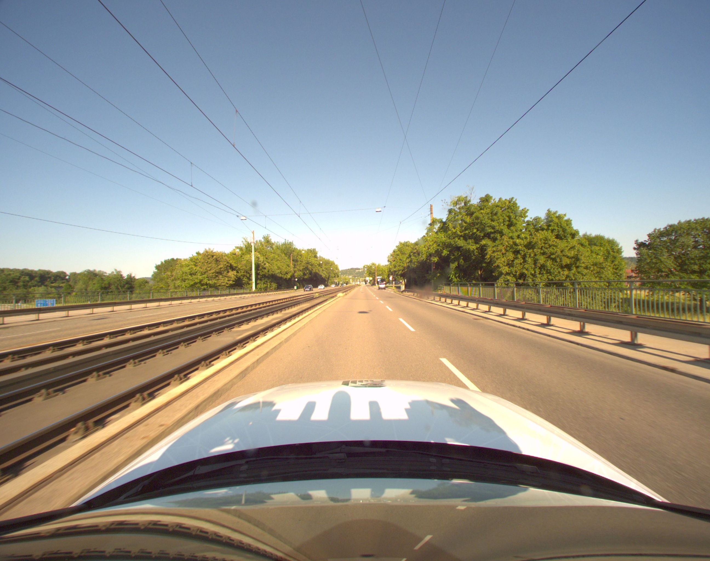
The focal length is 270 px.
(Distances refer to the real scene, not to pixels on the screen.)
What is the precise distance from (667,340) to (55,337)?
674 inches

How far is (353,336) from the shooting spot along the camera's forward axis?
734 cm

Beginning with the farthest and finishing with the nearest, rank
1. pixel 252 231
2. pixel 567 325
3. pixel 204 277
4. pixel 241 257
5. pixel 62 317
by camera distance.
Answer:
pixel 241 257 > pixel 252 231 > pixel 204 277 > pixel 62 317 > pixel 567 325

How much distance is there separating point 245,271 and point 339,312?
42940 millimetres

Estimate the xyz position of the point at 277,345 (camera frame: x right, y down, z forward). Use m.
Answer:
(-1.87, 1.47, 5.98)

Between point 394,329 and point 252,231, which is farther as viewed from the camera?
point 252,231

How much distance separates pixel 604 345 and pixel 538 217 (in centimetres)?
2312

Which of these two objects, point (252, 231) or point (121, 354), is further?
point (252, 231)

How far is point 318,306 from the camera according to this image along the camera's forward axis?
606 inches

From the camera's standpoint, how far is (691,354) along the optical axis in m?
4.97

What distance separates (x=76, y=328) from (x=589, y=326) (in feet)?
60.0

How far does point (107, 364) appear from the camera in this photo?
4625mm

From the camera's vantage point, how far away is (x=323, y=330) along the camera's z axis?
8407mm

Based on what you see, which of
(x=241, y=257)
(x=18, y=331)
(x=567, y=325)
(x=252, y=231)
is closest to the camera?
(x=567, y=325)

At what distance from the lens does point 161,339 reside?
6.82 meters

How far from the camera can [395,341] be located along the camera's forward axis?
679 cm

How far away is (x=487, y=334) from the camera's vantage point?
7581 mm

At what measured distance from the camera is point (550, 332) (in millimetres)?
7347

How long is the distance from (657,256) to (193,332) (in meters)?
63.1

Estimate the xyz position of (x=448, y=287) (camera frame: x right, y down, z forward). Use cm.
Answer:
(959, 95, 2868)

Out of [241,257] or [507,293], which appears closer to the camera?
[507,293]

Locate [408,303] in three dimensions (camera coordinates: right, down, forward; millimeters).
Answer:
(3482, 1784, 19147)

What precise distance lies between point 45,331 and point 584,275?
28.9 metres
